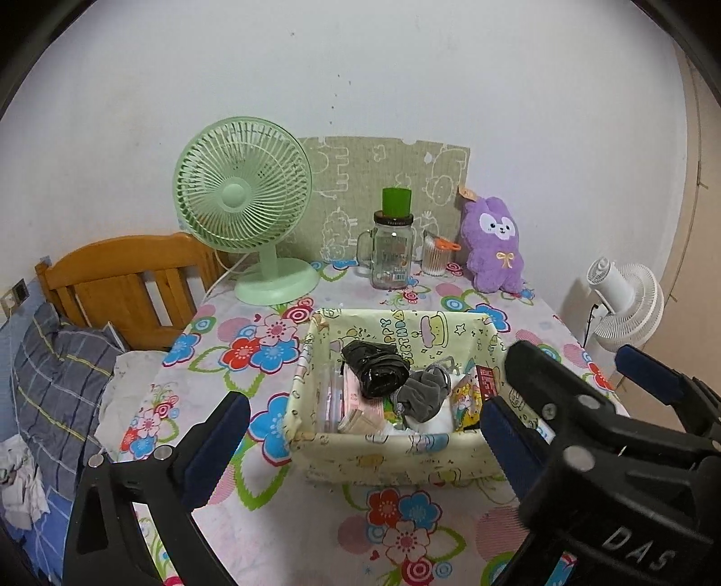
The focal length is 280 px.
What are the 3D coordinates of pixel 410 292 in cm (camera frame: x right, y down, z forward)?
(8.8, -4.2, 51.8)

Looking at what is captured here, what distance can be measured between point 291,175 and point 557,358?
19.19 inches

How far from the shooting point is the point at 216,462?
0.074m

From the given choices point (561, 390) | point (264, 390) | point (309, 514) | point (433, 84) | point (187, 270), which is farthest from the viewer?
point (187, 270)

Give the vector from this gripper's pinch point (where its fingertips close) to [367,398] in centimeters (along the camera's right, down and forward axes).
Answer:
(0.5, 4.3, 12.2)

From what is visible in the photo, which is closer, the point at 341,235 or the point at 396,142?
the point at 396,142

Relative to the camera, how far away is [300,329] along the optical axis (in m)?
0.420

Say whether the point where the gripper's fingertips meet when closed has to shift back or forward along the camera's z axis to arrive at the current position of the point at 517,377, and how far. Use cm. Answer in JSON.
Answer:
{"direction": "back", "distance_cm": 4.2}

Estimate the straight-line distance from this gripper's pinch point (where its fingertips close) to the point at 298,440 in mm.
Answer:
74

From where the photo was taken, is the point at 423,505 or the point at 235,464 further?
the point at 235,464

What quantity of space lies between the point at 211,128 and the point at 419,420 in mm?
433

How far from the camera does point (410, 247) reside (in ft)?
1.591

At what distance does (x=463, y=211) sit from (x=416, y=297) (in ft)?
0.842

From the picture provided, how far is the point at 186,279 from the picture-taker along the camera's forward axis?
0.621 m

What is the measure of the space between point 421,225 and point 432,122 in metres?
0.240

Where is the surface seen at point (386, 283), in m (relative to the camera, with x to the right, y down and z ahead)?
(0.044, -0.058, 0.511)

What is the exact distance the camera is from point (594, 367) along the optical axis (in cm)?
34.1

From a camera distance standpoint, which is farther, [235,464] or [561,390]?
[235,464]

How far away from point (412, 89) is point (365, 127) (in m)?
0.135

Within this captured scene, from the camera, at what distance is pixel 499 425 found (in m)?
0.088

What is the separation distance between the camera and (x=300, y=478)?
9.02 inches

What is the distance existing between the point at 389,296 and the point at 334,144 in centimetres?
33.3

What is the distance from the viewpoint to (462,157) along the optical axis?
50.8 centimetres

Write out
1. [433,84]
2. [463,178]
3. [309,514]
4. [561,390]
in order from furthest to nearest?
[463,178]
[433,84]
[309,514]
[561,390]

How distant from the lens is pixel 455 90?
1.370 ft

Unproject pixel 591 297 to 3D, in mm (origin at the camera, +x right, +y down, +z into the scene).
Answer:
(813, -62, 742)

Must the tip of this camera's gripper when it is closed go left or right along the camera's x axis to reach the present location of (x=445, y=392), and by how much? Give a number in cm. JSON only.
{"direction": "right", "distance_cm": 8.2}
